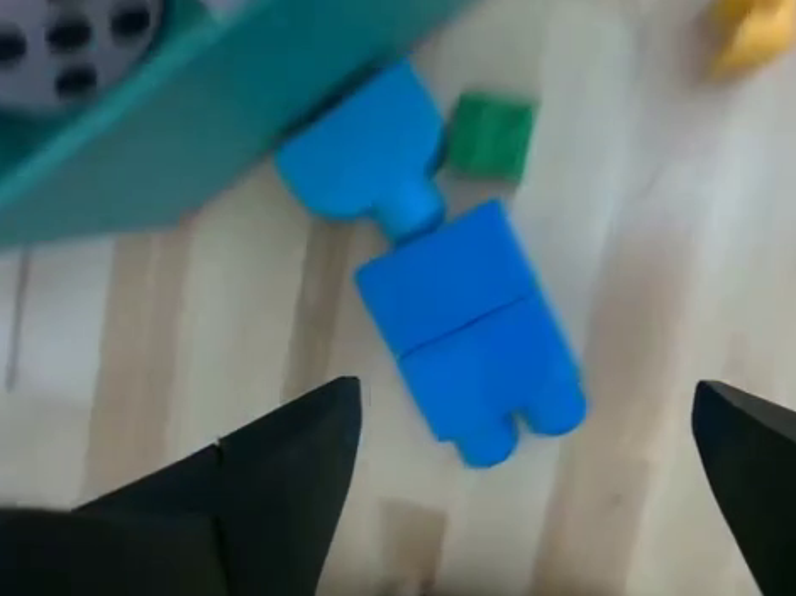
(1) To pick up the green brick at (490, 129), how wide is it across?
Solution: Approximately 1.3in.
(2) Tell me how far into the scene the green brick at (490, 129) sits, measured from the camera.
Solution: Approximately 8.8in.
